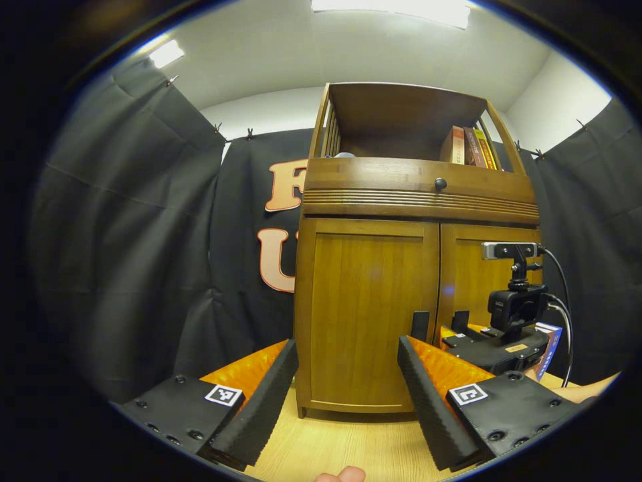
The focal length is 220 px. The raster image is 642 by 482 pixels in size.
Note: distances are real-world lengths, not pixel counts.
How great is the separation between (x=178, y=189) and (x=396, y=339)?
1.062 meters

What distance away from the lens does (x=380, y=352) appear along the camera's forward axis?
1.196ft

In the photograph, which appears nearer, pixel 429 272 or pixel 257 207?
pixel 429 272

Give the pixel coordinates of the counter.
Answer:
[347,448]

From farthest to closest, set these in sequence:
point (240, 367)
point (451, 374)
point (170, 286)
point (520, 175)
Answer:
point (170, 286), point (520, 175), point (240, 367), point (451, 374)

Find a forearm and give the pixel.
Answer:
(577, 389)

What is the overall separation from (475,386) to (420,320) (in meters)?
0.318

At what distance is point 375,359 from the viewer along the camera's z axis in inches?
14.34

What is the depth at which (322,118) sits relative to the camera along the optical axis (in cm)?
54.9

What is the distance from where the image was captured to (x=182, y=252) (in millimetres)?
825

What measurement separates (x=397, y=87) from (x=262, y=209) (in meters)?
0.871

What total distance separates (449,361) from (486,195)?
1.448 ft

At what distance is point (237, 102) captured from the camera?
1579mm

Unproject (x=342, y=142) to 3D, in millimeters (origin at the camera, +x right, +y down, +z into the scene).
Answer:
(87, -519, 899)

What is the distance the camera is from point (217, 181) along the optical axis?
42.70 inches

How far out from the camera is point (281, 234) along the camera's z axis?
0.975 metres

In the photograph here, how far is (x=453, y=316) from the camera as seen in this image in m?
0.344

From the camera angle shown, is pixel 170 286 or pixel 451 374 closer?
pixel 451 374

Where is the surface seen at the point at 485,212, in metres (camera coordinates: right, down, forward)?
(0.347, -0.072, 0.353)
